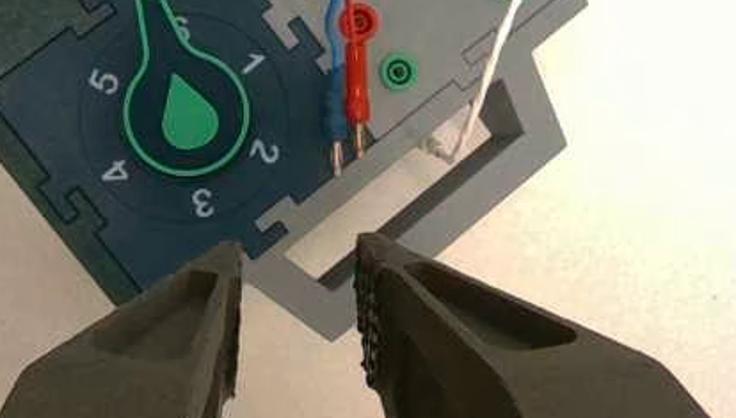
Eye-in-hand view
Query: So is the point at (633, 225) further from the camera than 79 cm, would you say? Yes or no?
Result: no
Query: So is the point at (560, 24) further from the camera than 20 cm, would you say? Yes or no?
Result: yes
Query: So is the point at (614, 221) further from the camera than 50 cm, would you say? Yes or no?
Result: no
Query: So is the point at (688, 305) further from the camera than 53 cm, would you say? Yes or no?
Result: no
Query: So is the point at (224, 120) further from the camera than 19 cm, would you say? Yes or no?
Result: yes
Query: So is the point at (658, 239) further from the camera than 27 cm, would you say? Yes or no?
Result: yes
